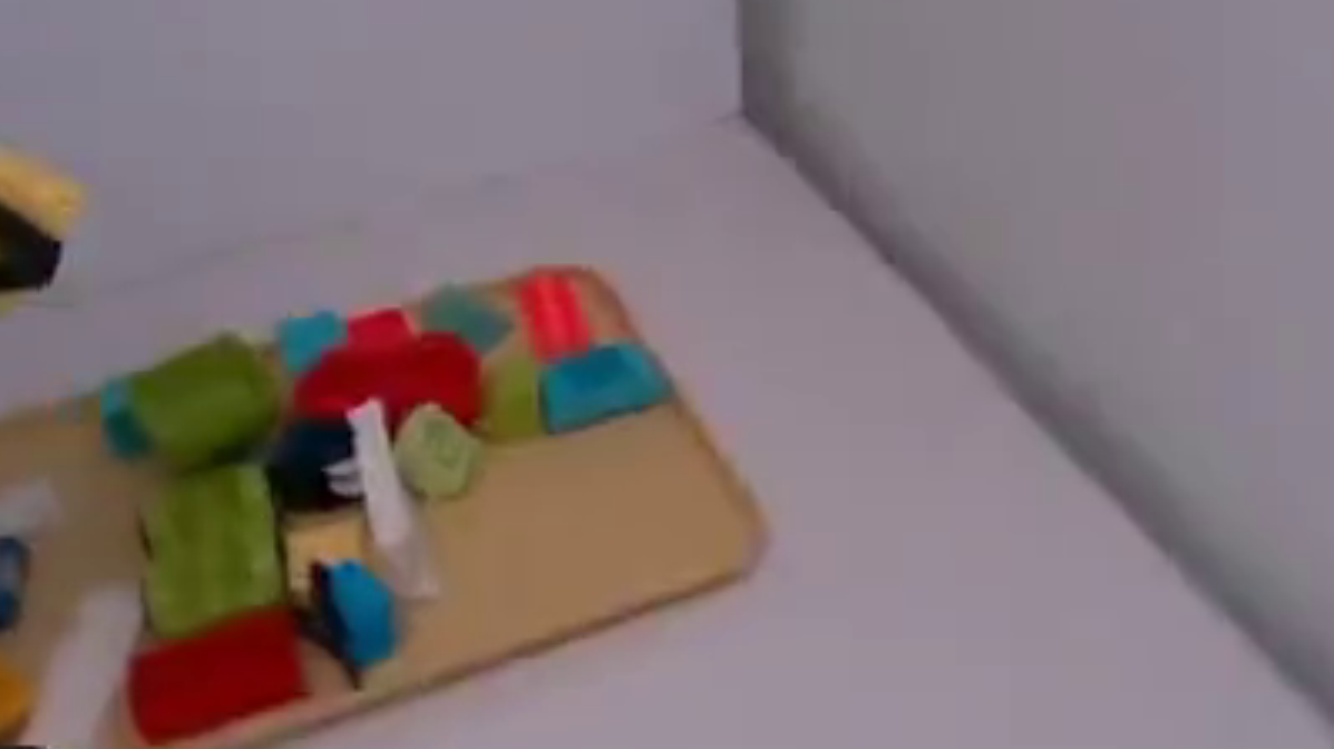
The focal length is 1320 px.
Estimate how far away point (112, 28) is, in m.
0.733
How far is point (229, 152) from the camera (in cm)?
79.8
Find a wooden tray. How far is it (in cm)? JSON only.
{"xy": [596, 526], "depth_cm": 60.4}
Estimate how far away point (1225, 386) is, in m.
0.540
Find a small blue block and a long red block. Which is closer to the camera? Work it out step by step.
Small blue block: at (610, 382), depth: about 66.0 cm
Long red block: at (215, 677), depth: about 52.2 cm
Comparison: 52.2 < 66.0
Closer to the camera: long red block
